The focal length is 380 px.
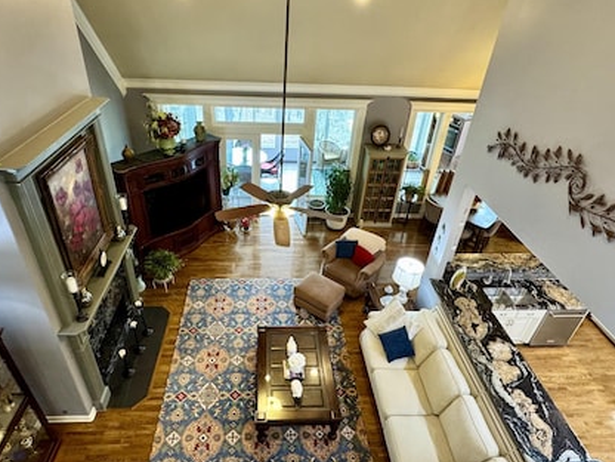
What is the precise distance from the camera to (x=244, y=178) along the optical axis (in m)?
7.71

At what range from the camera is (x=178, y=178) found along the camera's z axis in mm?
5916

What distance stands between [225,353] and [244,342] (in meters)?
0.30

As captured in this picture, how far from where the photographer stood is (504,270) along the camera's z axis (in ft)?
17.9

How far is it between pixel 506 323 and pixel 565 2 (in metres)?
3.65

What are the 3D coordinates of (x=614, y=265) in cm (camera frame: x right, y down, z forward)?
(208, 24, 274)

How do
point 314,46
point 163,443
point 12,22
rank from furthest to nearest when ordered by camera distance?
point 314,46, point 163,443, point 12,22

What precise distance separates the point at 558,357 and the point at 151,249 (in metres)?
6.00

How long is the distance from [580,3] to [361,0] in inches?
99.7

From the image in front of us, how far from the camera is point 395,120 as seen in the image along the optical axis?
23.9ft

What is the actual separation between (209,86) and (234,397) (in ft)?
16.2

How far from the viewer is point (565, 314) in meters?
5.11

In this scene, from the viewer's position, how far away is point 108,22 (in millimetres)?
4937

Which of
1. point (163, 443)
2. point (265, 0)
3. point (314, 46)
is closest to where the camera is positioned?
point (163, 443)

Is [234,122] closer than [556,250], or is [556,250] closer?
[556,250]

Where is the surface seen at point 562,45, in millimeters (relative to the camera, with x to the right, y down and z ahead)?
(1991, -1464, 3130)

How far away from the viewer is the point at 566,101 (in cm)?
310

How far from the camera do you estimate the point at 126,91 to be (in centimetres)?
630

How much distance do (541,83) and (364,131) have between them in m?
4.09

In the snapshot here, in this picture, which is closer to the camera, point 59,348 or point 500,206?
point 59,348

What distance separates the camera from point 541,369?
505 centimetres

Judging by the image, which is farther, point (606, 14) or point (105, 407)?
point (105, 407)

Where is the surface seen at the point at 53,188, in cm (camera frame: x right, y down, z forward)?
(-208, -35, 298)
